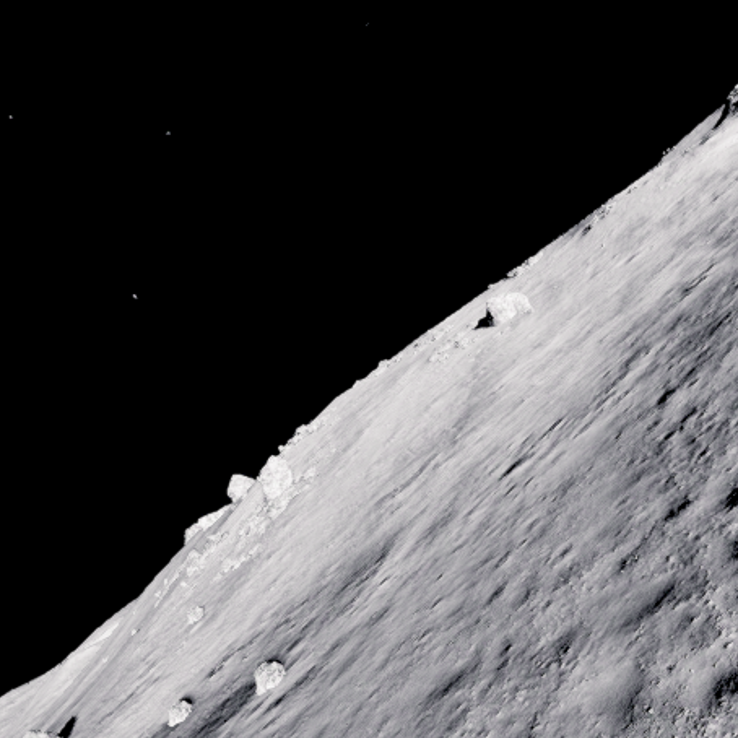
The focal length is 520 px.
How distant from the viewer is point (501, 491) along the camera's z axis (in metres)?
16.7

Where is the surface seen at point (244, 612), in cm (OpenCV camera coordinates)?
(-679, 1338, 2741)

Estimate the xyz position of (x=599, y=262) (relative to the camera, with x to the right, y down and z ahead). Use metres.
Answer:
(16.92, -7.61, 39.25)

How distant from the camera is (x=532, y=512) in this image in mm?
13495

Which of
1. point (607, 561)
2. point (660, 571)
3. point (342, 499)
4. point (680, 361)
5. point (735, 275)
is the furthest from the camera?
point (342, 499)

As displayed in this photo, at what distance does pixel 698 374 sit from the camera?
13.6 m

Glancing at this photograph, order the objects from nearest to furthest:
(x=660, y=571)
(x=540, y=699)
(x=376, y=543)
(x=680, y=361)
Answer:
(x=540, y=699) → (x=660, y=571) → (x=680, y=361) → (x=376, y=543)

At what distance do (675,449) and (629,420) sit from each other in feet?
10.7

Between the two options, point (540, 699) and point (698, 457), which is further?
point (698, 457)

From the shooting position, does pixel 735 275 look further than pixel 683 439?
Yes

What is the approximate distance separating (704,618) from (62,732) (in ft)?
150

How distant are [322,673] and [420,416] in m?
22.8

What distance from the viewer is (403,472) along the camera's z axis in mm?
28679

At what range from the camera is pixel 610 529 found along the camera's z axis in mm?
10095

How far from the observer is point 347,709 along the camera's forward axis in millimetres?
11294

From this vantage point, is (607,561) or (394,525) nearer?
(607,561)

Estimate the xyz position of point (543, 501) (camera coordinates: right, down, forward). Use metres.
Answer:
(4.62, 3.57, 13.61)

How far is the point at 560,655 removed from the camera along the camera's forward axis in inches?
310

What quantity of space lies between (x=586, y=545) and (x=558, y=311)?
27519mm

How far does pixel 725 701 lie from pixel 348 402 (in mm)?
47931

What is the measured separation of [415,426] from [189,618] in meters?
19.5

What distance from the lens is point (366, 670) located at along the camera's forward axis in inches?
486

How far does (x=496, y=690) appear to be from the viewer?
8205 mm
